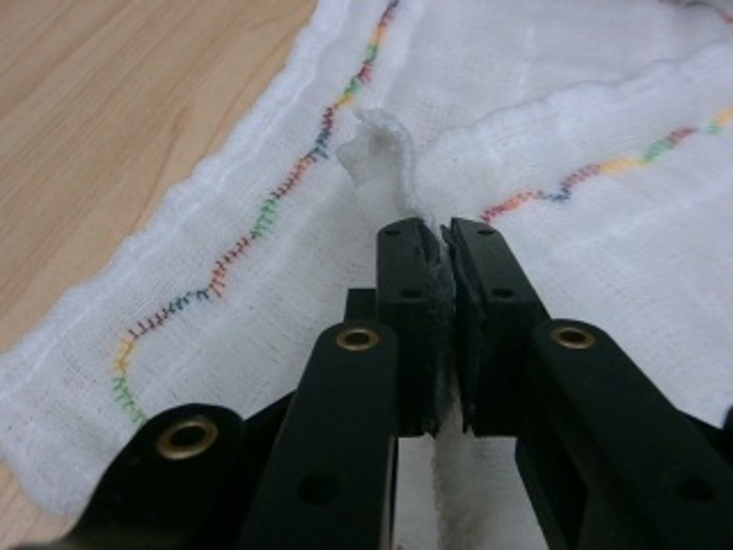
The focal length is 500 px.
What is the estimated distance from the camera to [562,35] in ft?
0.606

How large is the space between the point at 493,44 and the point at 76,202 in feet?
0.512

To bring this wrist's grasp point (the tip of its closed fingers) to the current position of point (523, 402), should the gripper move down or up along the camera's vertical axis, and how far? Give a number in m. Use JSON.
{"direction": "down", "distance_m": 0.026}

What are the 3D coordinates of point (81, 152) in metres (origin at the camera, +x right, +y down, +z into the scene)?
(-0.096, -0.042, 0.175)

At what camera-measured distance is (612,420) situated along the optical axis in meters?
0.057

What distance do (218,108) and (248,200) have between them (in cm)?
4.1

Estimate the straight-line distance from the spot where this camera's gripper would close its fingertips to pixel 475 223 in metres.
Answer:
0.015

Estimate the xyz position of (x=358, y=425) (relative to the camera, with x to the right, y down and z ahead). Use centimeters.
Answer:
(-0.1, 1.8, 6.0)

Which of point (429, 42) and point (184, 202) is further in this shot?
point (429, 42)

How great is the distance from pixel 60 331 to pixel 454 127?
137 millimetres

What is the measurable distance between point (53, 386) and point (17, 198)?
2.63 inches

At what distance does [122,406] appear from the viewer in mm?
139

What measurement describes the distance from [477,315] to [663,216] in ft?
0.337

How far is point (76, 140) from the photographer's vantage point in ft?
0.579

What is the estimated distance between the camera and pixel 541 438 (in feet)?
0.245

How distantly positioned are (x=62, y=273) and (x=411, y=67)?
13.5cm

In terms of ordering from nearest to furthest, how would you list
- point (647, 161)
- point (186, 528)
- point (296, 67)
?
point (186, 528) < point (647, 161) < point (296, 67)

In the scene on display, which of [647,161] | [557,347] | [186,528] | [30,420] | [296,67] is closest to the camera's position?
[186,528]

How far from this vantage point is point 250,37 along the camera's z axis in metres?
0.193

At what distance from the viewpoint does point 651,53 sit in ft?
0.586

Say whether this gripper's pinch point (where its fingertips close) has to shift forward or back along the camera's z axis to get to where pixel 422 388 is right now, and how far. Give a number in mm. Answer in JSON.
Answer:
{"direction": "back", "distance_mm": 22}

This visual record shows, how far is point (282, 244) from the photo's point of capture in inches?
6.16

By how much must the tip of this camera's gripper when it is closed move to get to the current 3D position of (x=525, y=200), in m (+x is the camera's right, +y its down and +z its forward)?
(0.039, -0.019, 0.049)

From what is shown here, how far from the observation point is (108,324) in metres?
0.149

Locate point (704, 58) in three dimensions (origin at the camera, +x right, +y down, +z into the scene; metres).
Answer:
(0.125, -0.080, 0.174)

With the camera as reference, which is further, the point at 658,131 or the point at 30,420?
the point at 658,131
